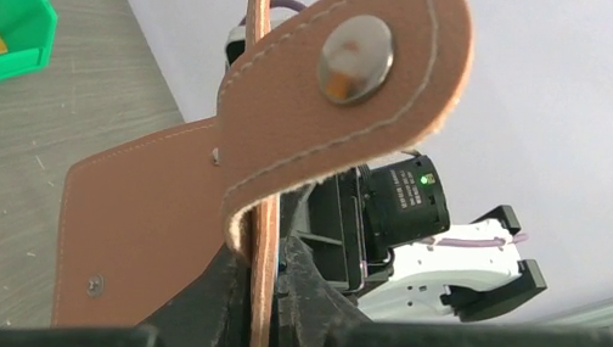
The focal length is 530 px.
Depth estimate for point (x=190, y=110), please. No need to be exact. Around 0.95 m
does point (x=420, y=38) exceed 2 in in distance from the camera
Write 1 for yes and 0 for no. 1
